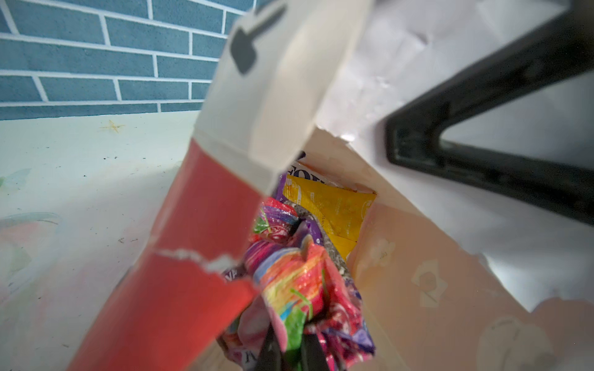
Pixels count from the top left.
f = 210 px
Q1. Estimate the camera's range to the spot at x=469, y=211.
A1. I'd say 6.9 cm.

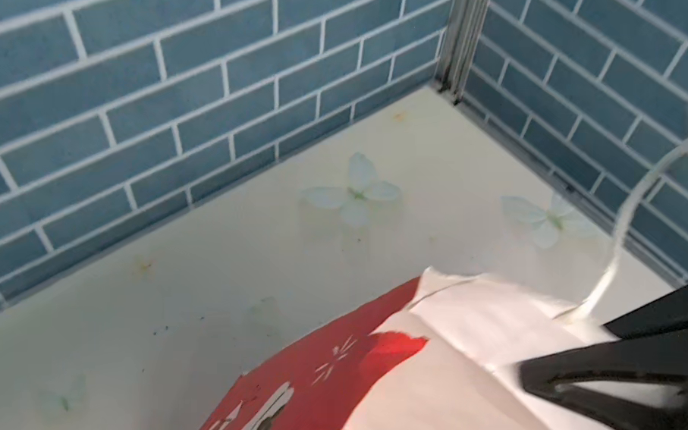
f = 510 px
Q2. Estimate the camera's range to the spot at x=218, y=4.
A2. I'd say 50.7 cm.

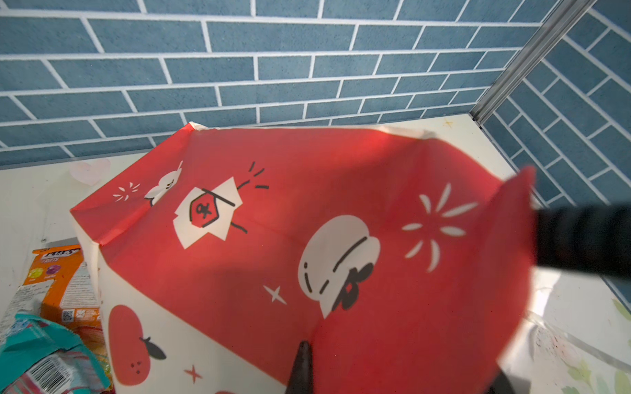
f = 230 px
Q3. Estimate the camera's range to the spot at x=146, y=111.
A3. I'd say 36.9 cm.

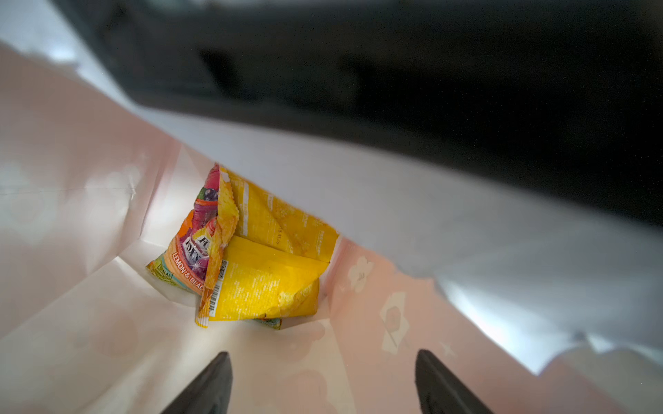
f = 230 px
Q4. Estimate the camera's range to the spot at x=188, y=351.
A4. I'd say 20.5 cm.

